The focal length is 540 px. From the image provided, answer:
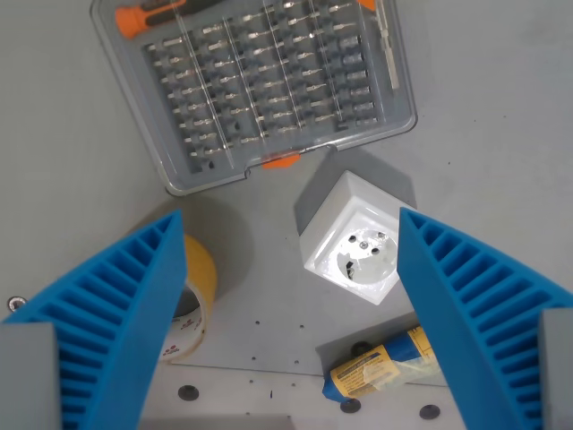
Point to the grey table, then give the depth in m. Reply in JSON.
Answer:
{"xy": [501, 125], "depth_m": 0.367}

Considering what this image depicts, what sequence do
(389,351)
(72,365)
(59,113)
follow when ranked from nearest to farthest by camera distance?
(72,365) < (59,113) < (389,351)

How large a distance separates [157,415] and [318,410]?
0.464 feet

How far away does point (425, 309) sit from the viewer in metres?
0.13

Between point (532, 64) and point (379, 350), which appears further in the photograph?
point (379, 350)

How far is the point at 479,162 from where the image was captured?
14.89 inches

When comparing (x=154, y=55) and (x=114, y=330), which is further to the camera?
(x=154, y=55)

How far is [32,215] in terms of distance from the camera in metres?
0.39

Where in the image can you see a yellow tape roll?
(192, 278)

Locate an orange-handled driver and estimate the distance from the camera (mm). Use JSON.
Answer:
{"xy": [157, 13], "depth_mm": 316}

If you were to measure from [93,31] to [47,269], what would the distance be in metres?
0.18

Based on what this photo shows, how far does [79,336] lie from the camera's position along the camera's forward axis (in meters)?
0.10

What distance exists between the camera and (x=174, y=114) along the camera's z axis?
0.34 meters

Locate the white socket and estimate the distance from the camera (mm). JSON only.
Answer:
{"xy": [352, 242], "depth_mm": 369}

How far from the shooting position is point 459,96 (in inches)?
14.09

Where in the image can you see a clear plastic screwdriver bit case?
(255, 85)

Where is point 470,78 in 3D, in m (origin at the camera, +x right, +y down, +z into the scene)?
(0.117, -0.092, 0.353)

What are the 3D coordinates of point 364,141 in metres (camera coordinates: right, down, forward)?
(0.049, -0.052, 0.354)

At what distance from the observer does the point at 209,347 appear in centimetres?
44.7

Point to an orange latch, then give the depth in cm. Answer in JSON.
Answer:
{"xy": [280, 161], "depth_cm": 35.7}

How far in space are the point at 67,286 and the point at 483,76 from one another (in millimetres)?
317

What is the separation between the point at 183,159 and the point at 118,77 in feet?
0.21

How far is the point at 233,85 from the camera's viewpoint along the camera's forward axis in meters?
0.34
